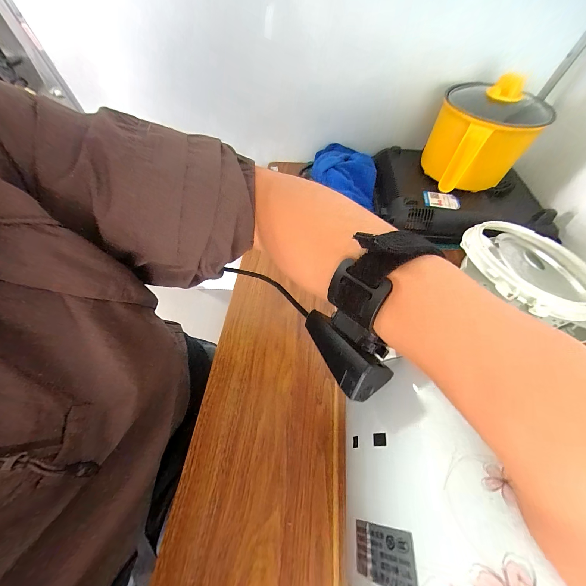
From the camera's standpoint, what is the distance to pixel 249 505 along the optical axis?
10.73 inches

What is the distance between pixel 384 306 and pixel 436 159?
502 millimetres

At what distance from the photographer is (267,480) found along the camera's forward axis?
0.936ft

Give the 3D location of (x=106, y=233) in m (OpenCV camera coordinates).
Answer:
(-0.142, -0.045, 0.193)

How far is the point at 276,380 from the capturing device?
344mm

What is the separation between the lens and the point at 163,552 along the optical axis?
0.823 ft

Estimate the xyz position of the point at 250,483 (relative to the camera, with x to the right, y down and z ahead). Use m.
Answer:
(-0.048, 0.214, 0.284)

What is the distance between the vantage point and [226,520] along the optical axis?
0.27m

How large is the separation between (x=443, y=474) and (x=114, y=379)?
24.1 centimetres

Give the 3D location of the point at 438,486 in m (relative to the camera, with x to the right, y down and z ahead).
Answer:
(0.079, 0.105, 0.137)

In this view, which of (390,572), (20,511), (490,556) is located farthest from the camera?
(20,511)

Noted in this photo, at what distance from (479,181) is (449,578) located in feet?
1.86

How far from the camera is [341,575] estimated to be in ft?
0.81

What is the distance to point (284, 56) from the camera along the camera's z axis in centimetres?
38.8

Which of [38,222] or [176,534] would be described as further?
[176,534]

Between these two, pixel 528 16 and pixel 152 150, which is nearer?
pixel 152 150

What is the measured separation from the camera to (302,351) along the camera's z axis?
366mm

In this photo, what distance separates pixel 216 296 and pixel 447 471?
1240 mm

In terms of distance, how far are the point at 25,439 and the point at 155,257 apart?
0.14 meters

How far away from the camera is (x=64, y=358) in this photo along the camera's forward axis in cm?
18.2

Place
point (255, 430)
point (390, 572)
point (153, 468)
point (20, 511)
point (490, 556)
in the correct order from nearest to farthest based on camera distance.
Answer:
1. point (490, 556)
2. point (390, 572)
3. point (20, 511)
4. point (153, 468)
5. point (255, 430)

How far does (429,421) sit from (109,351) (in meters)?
0.23

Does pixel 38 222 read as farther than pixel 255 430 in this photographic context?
No
